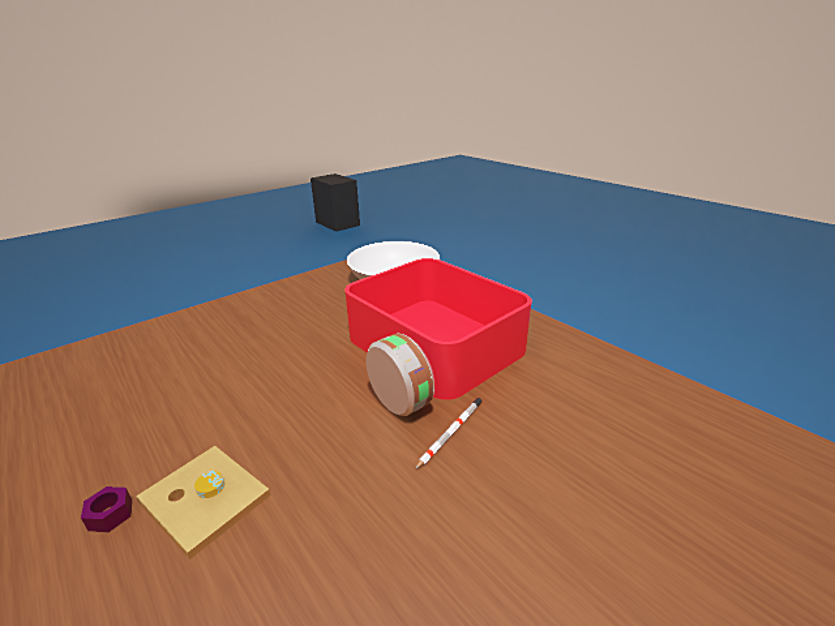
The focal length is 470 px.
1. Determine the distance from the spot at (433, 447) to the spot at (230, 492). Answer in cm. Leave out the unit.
18.9
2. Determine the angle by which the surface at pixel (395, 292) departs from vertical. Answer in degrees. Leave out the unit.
0
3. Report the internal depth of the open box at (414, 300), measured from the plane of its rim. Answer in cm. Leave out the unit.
7.0
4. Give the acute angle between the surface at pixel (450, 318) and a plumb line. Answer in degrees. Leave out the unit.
89
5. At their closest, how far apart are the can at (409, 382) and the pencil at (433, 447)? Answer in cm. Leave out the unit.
3.2
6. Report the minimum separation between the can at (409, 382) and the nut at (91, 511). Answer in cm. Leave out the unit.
24.6
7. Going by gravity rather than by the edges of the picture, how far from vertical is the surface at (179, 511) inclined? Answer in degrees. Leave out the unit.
90
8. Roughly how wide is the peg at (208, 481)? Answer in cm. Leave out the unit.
2.4
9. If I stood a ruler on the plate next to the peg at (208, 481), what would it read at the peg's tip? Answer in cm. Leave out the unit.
0.7
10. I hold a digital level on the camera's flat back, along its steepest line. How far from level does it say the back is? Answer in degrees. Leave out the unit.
61
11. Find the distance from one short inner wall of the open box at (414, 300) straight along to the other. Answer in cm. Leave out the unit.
19.5
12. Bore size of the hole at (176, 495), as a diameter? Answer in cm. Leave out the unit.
1.4
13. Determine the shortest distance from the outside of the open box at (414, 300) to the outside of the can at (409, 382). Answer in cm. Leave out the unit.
1.6
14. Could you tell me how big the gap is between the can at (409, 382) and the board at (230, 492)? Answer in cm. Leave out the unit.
14.7
